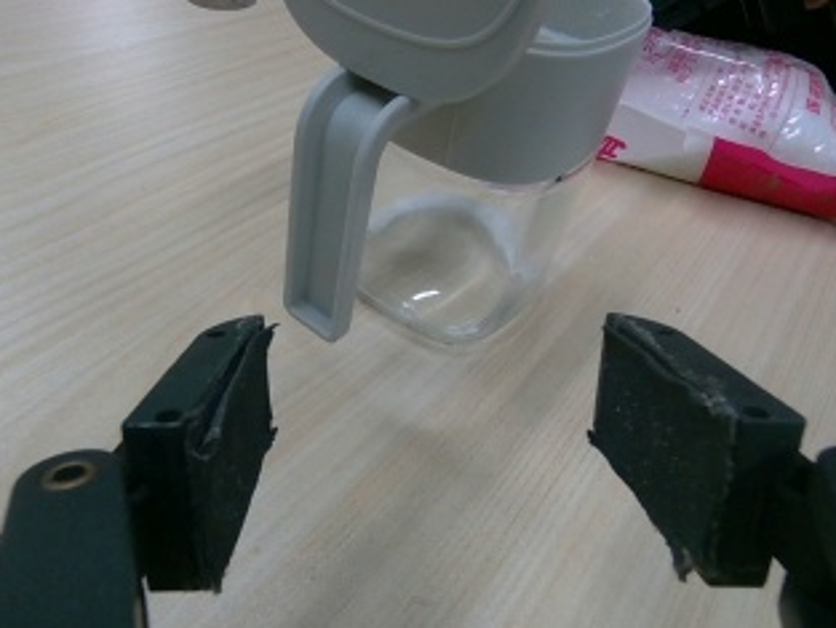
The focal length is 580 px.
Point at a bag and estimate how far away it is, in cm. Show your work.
Position in the image: (743, 113)
Opposite edges: (752, 200), (789, 58)
Size in the image = √((789 − 752)² + (200 − 58)²) = 147 px
Real size ≈ 7.0 cm
Depth = focal length × real size / size in the image = 580 × 7.0 / 147 = 27.6 cm
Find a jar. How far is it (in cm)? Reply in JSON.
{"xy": [466, 247], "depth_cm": 24.5}
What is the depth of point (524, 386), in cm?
19.6
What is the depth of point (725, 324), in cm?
23.2
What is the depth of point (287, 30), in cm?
38.9
